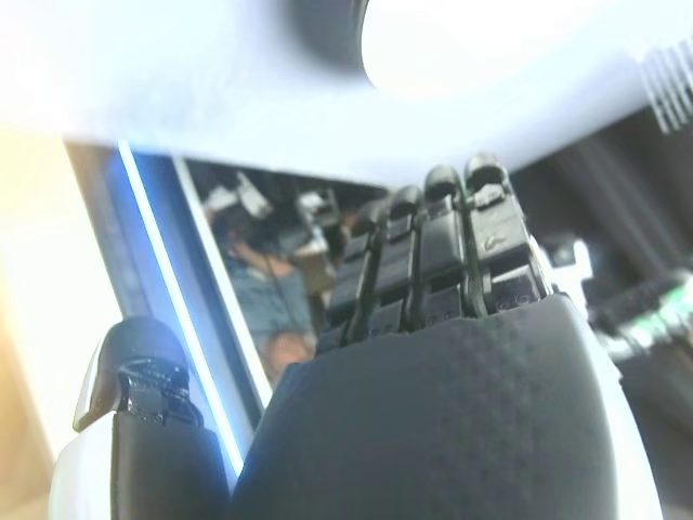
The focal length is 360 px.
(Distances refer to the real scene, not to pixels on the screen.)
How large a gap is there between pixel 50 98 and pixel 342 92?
7.36 inches

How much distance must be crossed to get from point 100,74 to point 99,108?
26mm

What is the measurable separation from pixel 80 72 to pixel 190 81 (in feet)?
0.178

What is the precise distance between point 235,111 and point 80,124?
0.303 ft

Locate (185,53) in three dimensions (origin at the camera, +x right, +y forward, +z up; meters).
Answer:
(-0.099, 0.189, 0.120)

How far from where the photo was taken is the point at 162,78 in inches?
7.77

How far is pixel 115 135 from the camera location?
222 millimetres

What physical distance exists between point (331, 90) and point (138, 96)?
135 mm

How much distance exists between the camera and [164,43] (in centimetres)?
17.8

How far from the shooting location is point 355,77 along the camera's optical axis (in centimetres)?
27.5

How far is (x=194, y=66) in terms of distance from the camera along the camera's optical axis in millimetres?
200

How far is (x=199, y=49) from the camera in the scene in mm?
191

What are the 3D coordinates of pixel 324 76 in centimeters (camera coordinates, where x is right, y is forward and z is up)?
(-3.3, 25.7, 14.5)

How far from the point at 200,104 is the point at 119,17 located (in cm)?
7.6

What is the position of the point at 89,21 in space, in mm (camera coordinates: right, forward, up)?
(-122, 150, 111)

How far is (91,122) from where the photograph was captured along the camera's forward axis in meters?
0.204

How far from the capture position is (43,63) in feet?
0.520

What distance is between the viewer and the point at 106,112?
0.202 m
